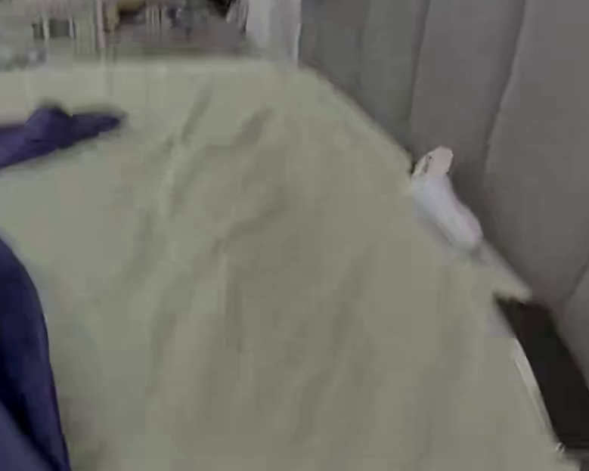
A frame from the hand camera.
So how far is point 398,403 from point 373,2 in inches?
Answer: It's about 22.7 in.
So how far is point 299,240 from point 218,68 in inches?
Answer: It's about 24.2 in.
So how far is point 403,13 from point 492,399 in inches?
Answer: It's about 19.1 in.
